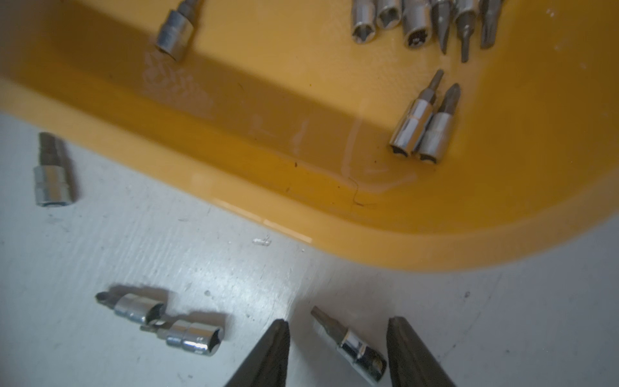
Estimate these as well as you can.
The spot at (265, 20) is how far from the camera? 10 cm
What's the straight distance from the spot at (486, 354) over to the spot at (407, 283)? 5 cm
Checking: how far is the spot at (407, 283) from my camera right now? 10 cm
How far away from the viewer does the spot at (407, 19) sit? 10 cm
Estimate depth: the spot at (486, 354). 10 cm
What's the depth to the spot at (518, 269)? 10 cm
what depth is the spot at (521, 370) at 10 cm
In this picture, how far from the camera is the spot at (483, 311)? 10 cm
